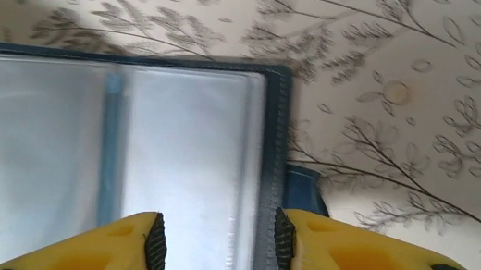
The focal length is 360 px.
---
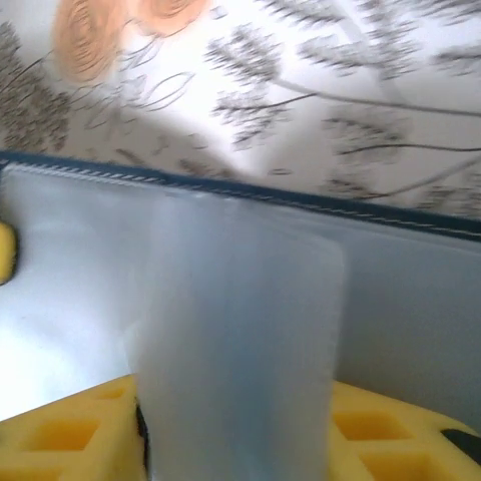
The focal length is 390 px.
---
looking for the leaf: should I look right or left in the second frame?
Left.
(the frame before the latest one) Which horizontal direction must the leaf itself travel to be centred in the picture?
Left.
